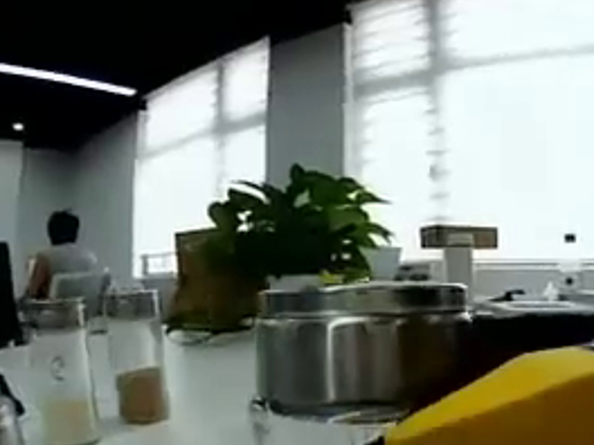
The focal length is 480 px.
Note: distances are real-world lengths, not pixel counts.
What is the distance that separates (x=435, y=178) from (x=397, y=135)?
36.5cm

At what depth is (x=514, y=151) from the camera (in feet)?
7.454

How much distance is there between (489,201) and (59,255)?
95.89 inches

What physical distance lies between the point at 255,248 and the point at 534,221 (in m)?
1.757

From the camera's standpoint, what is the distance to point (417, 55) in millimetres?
2667

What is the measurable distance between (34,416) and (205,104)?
12.031 feet

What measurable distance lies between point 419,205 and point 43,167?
14.278 ft

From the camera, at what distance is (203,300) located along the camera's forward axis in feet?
3.575

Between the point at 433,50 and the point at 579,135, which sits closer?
the point at 579,135

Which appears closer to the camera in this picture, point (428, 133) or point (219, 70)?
point (428, 133)

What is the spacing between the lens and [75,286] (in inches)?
97.82

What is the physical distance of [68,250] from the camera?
262.2 cm

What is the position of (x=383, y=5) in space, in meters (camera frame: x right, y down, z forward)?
(0.502, -1.443, 2.842)

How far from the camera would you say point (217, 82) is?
12.421 ft

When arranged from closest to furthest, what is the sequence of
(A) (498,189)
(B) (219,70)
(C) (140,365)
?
(C) (140,365)
(A) (498,189)
(B) (219,70)

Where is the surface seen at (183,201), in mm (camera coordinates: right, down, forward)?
(-955, -201, 3914)

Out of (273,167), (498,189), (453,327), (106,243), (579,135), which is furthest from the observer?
(106,243)

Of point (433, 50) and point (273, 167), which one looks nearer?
point (433, 50)

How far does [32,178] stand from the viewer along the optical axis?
4.793m

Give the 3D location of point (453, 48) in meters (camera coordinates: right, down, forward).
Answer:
(0.857, -1.050, 2.530)

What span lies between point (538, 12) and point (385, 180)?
1.351m

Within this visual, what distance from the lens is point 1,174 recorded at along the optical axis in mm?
4472

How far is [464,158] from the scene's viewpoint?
2440 millimetres
